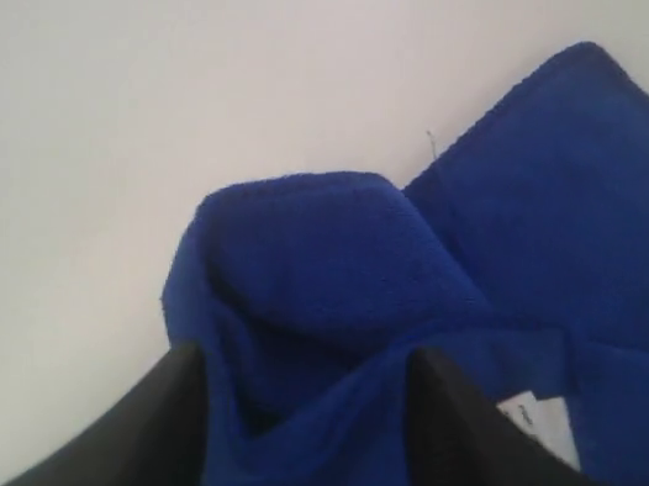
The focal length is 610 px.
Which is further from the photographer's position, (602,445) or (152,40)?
(152,40)

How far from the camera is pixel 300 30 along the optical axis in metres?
0.263

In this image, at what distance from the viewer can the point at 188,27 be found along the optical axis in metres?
0.267

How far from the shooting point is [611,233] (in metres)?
0.226

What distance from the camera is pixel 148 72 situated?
0.857ft

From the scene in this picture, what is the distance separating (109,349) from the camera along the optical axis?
0.229m

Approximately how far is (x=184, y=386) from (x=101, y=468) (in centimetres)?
2.4

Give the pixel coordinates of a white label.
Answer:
(539, 424)

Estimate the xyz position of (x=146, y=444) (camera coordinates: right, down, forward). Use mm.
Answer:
(-23, 26, 80)

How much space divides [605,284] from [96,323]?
0.188 meters

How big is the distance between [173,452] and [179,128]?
0.183 meters

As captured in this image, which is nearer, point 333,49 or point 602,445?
point 602,445

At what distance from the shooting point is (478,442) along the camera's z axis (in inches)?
3.33

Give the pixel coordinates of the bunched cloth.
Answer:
(320,258)

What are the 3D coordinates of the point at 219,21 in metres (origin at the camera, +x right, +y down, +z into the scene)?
(-0.047, -0.098, 0.266)

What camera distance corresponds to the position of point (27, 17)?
0.896ft

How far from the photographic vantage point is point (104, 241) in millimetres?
240

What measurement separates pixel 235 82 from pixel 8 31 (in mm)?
110
